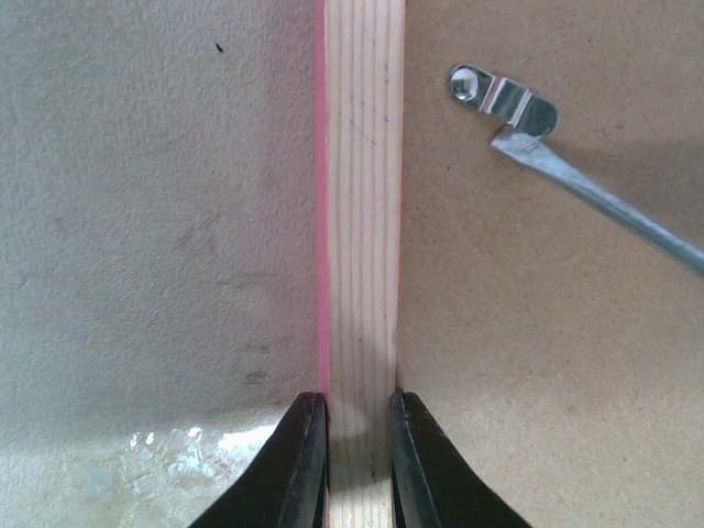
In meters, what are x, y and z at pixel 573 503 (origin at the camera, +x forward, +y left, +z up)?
(0.117, -0.061, -0.065)

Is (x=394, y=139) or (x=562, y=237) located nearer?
(x=394, y=139)

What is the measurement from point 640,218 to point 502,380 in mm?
51

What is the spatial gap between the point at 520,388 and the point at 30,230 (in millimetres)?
117

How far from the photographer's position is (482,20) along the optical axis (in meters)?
0.087

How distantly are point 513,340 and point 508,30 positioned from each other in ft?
0.226

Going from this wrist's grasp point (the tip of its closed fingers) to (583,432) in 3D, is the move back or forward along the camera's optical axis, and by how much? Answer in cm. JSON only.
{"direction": "forward", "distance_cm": 1.8}

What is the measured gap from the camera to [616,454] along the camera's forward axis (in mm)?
117

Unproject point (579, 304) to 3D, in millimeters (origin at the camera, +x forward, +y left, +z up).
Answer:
(105, -55, -9)

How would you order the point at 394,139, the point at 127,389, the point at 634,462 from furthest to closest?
1. the point at 634,462
2. the point at 127,389
3. the point at 394,139

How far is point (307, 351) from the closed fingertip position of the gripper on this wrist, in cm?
2.0

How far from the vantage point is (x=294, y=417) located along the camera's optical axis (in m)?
0.078

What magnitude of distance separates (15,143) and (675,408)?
0.566 feet

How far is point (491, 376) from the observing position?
4.12 inches

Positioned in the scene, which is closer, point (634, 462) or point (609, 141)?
point (609, 141)

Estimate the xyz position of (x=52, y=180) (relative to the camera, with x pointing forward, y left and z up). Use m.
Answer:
(0.087, 0.061, 0.017)

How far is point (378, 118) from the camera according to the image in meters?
0.075

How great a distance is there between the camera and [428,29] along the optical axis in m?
0.086

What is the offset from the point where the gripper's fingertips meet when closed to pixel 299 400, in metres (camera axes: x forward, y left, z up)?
(-0.009, 0.012, 0.006)

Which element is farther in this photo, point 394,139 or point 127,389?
point 127,389

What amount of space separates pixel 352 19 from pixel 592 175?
6.4cm

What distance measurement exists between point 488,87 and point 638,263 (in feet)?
0.189

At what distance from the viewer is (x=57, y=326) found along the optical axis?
92mm

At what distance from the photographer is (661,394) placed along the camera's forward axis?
11.6cm

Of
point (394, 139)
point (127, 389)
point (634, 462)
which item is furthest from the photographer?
point (634, 462)

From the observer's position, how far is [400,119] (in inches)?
2.98

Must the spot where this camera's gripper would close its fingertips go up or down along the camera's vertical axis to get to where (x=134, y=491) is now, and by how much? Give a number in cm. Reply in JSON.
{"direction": "down", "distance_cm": 2.1}
